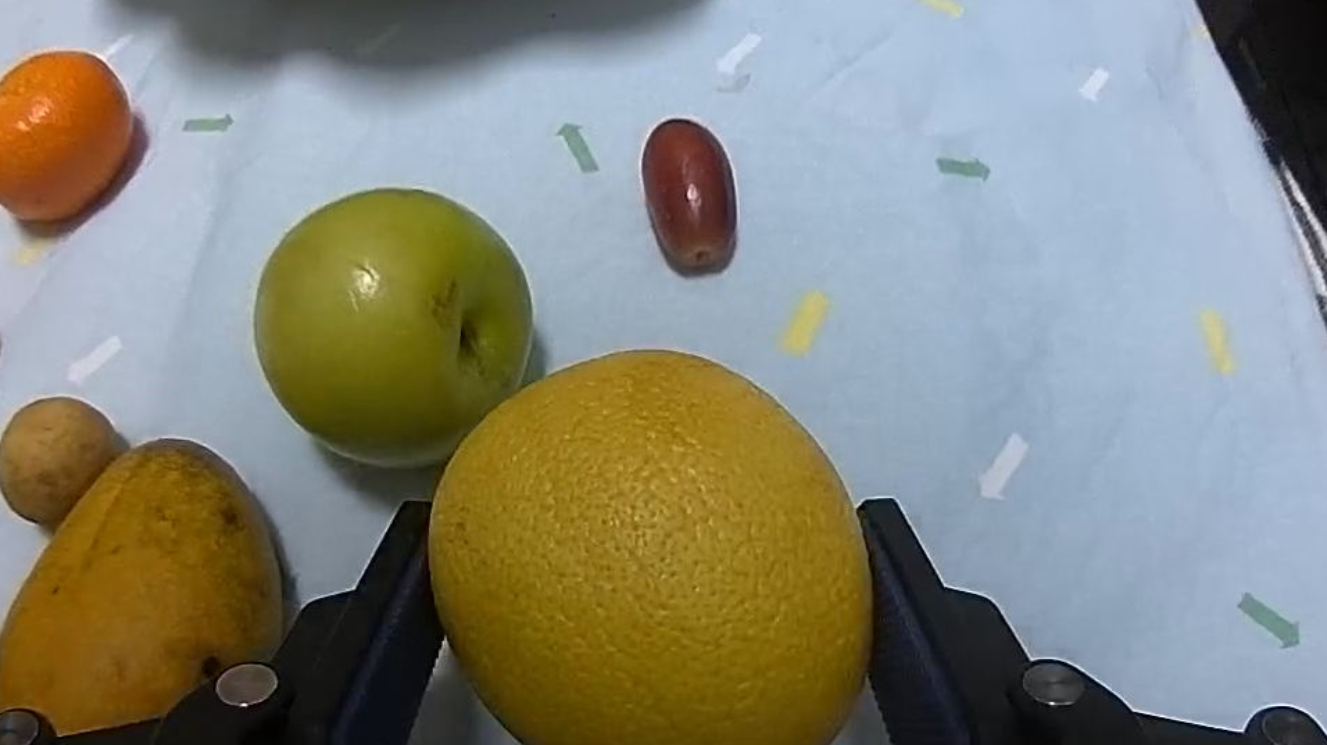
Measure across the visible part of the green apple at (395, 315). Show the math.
True size ≈ 4.5 cm
Edges: (293, 418), (486, 225)
Size in pixels = √((486 − 293)² + (418 − 225)²) = 273 px
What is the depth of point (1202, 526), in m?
0.138
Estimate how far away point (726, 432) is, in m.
0.095
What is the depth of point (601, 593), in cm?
8.4
